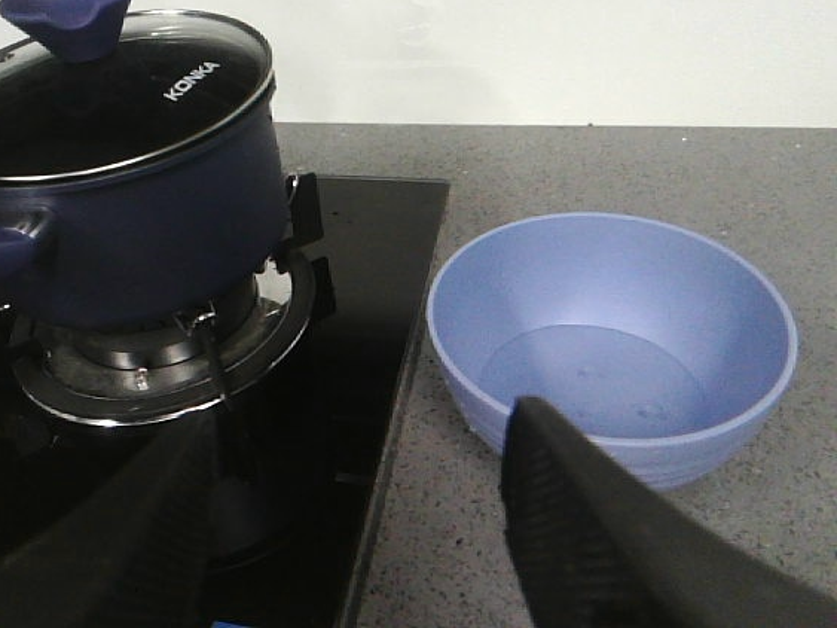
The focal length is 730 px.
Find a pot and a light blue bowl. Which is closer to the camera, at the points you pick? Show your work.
Pot: at (109, 170), depth ≈ 29.7 cm
Light blue bowl: at (656, 338), depth ≈ 36.7 cm
Comparison: 29.7 < 36.7
Answer: pot
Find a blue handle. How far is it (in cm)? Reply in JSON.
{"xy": [75, 21], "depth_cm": 33.0}
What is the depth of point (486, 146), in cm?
59.2
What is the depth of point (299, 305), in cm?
43.5
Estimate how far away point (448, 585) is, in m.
0.30
